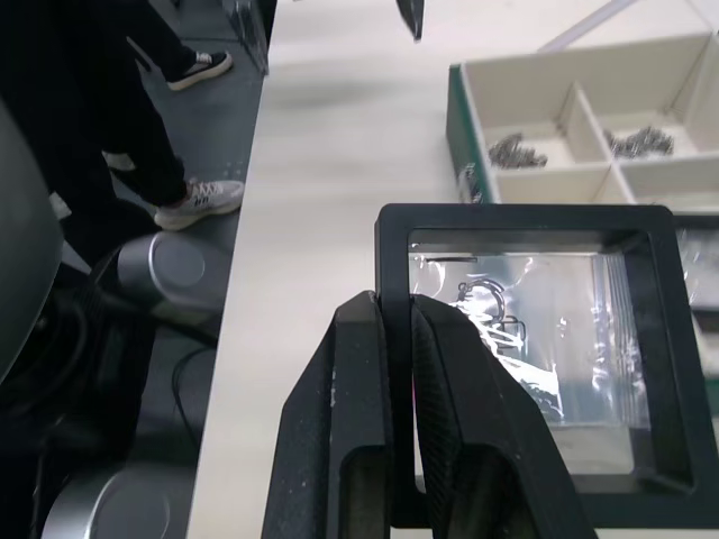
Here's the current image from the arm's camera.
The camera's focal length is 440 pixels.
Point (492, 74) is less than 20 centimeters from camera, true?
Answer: no
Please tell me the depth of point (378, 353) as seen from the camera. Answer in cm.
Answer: 7.0 centimeters
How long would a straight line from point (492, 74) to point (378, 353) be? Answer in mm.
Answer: 269 millimeters
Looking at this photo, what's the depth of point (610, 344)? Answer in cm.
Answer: 10.9 centimeters
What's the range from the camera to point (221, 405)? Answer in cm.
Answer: 25.3 centimeters
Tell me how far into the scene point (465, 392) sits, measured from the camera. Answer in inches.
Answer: 2.5 inches
